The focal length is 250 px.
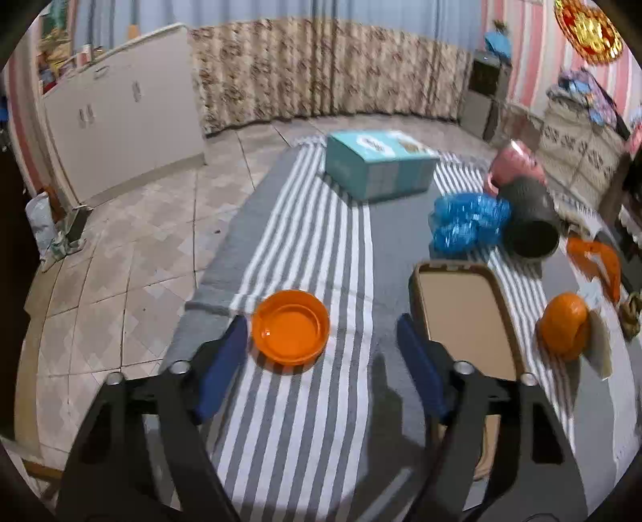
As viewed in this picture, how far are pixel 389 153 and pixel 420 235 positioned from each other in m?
0.082

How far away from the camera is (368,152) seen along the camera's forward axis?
210mm

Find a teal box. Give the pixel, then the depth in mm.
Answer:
[377, 165], 205 mm

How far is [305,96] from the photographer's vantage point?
1.787 metres

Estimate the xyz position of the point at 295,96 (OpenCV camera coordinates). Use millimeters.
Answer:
(-211, -1329, 1759)

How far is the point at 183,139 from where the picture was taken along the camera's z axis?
118.2 centimetres

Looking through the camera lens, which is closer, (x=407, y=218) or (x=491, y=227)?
(x=491, y=227)

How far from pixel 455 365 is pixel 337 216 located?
0.530 ft

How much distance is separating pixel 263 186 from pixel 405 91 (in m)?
2.540

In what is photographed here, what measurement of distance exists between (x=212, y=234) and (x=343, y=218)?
82.4 cm

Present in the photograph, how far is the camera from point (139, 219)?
0.977 meters

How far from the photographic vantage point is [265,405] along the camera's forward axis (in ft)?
0.340

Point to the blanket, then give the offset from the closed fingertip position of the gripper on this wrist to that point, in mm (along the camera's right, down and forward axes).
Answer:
(305, 422), offset (-7, 45, -31)

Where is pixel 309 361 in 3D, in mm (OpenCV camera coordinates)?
(-6, 53, 118)

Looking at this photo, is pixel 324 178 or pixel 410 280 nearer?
pixel 410 280

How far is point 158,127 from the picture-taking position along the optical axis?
104.2 centimetres

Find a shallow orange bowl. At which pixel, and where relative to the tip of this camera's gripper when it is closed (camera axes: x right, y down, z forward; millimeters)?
[291, 327], offset (-15, 2, -8)

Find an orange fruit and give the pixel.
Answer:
(564, 325)

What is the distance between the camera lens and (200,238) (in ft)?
2.912

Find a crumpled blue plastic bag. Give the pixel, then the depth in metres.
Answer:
[468,223], 0.172 metres

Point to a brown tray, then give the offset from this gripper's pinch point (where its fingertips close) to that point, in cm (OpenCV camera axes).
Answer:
(466,321), offset (9.6, 0.9, 0.8)

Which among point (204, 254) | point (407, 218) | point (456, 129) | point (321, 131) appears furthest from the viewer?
point (456, 129)

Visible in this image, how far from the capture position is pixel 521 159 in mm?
224
